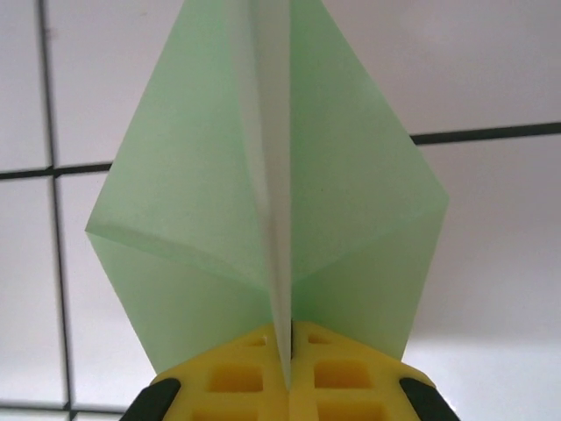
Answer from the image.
Which would the camera see as farther away: the surface at [377, 196] or the surface at [138, 345]? The surface at [138, 345]
Determine whether the surface at [408, 374] is positioned farther from the camera than the surface at [143, 18]. No
Need depth of the surface at [91, 395] from the camera. 5.6 inches
What's the distance from my viewpoint to the surface at [267, 236]? 3.6 inches
What is the depth value of the surface at [382, 78]? 4.6 inches
What is the true 3D distance from the surface at [143, 18] to the surface at [377, 196]? 4.4 inches
